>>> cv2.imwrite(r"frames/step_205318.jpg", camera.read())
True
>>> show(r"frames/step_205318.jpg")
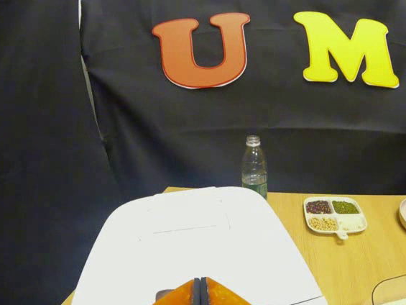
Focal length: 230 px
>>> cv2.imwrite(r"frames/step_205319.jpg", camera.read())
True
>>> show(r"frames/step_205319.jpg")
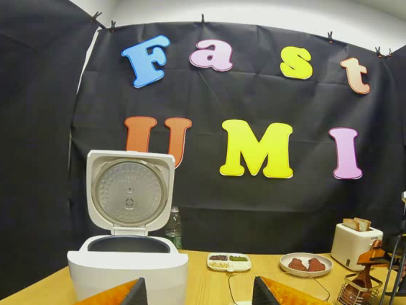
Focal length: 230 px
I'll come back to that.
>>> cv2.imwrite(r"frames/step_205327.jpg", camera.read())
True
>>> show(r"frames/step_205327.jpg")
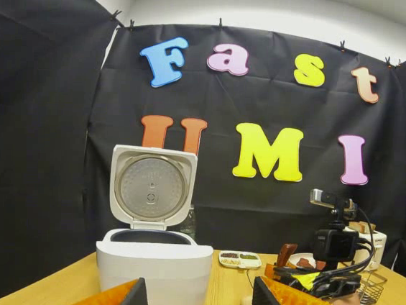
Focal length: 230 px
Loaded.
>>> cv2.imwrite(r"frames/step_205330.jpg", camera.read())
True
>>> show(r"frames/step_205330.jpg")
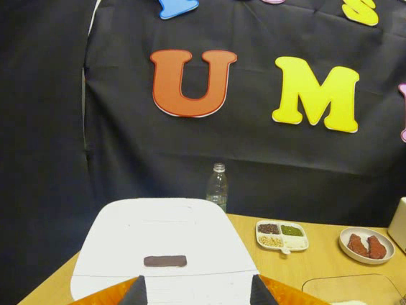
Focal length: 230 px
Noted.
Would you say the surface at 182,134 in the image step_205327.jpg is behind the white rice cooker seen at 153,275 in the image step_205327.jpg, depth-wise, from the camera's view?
Yes

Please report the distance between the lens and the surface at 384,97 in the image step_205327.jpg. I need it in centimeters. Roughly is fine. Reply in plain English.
From where the picture was taken, the surface at 384,97 in the image step_205327.jpg is about 100 cm away.

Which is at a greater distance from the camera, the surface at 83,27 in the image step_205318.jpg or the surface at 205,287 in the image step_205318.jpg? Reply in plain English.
Ranking the surface at 83,27 in the image step_205318.jpg and the surface at 205,287 in the image step_205318.jpg by depth, the farther comes out as the surface at 83,27 in the image step_205318.jpg.

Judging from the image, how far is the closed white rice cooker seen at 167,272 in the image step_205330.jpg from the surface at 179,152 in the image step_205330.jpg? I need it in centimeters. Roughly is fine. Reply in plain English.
The vector from the closed white rice cooker seen at 167,272 in the image step_205330.jpg to the surface at 179,152 in the image step_205330.jpg has a length of 65 cm.

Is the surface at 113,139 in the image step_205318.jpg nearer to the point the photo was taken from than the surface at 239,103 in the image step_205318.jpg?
No

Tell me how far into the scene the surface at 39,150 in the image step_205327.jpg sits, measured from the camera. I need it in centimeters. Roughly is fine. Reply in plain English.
From where the picture was taken, the surface at 39,150 in the image step_205327.jpg is about 80 cm away.

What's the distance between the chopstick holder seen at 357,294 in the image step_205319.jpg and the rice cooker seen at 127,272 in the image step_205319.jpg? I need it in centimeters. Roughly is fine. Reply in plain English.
Between the chopstick holder seen at 357,294 in the image step_205319.jpg and the rice cooker seen at 127,272 in the image step_205319.jpg, the distance is 49 cm.

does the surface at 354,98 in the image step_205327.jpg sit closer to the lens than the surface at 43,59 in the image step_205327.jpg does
No

